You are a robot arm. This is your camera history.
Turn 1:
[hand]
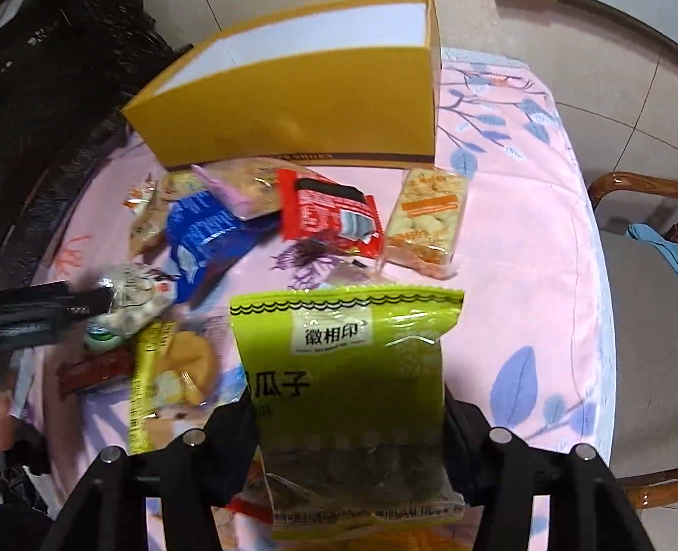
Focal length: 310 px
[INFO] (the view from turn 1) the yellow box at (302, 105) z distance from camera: 22.1 cm.
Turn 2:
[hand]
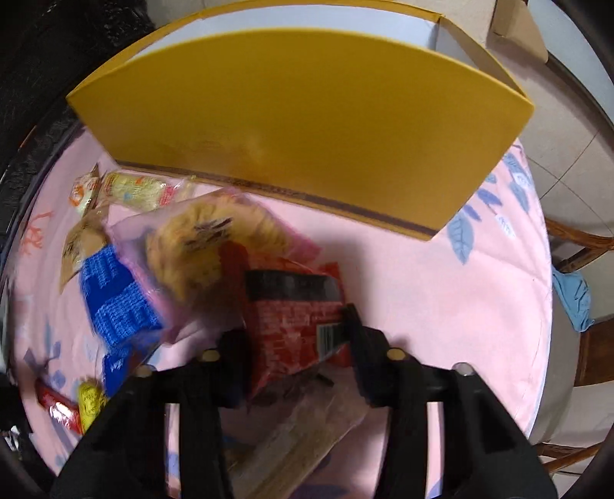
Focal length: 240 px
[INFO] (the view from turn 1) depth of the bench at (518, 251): 20.1 cm.
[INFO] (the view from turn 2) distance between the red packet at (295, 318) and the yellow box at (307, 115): 8.4 cm.
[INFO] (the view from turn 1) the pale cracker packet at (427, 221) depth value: 19.6 cm.
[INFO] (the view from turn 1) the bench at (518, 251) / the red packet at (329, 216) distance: 13.9 cm.
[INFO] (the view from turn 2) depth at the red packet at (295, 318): 9.1 cm.
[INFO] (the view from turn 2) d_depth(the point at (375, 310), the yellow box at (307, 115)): 4.6 cm.
